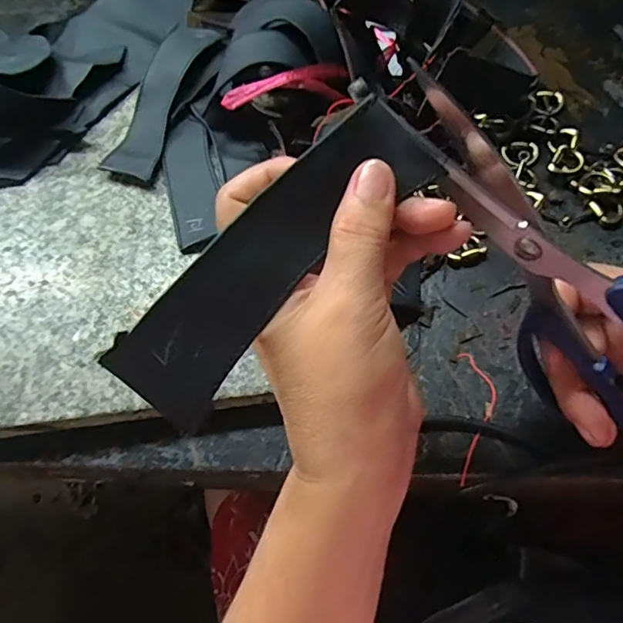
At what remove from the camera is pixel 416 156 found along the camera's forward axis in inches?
7.58

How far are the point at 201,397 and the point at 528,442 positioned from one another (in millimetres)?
181

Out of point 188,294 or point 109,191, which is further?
point 109,191

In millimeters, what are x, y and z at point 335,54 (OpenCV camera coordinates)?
(16, -167, 335)

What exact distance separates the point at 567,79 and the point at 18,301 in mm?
412

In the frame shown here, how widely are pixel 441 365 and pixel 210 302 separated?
0.521 ft

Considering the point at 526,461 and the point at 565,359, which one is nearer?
the point at 565,359

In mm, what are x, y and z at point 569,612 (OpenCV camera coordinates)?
(150, 175, 300)

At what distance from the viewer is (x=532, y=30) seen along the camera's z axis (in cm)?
41.4

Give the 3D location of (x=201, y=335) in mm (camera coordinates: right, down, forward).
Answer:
(-39, 8, 183)

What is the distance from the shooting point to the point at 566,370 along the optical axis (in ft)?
0.77

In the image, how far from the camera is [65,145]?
357 mm

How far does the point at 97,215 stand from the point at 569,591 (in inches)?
14.89

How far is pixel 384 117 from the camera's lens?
191mm

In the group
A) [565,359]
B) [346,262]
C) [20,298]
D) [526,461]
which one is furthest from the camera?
[20,298]

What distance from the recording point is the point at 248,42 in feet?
1.08

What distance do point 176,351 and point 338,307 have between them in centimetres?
5.8

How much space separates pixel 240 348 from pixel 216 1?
1.248ft

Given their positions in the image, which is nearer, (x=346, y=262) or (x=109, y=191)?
(x=346, y=262)

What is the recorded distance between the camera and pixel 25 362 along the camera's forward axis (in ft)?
0.94

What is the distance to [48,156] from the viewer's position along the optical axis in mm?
351

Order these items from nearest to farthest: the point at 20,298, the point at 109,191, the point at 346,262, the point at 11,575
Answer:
the point at 346,262 → the point at 20,298 → the point at 109,191 → the point at 11,575

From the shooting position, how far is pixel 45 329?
29.7 cm
